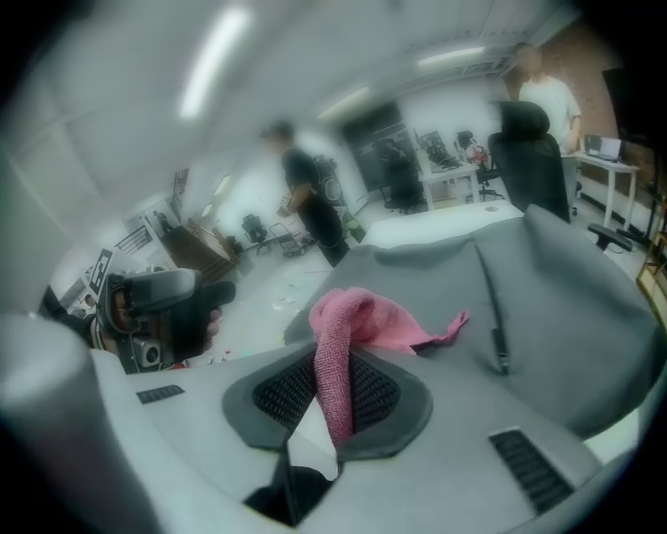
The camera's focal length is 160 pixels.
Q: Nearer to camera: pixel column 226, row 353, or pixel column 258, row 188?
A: pixel column 226, row 353
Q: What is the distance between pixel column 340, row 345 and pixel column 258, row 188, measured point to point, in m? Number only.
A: 4.69
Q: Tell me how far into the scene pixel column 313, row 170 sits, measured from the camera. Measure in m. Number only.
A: 1.01
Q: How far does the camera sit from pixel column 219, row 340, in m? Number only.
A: 1.84
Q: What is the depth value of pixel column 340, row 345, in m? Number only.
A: 0.09
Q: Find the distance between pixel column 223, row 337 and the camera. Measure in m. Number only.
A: 1.88
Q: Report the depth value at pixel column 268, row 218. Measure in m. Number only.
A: 4.28
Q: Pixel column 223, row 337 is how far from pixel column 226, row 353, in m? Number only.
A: 0.41
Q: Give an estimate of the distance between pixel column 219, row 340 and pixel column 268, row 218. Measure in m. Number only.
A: 3.42
